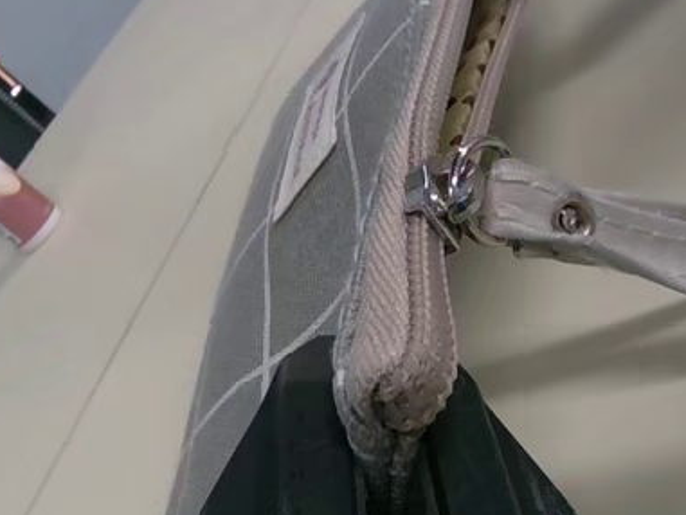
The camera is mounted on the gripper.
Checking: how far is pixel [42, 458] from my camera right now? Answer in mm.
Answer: Roughly 259 millimeters.
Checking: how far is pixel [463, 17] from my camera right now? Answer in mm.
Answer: Roughly 116 millimeters.
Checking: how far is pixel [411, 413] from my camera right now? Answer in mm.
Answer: Roughly 69 millimeters.
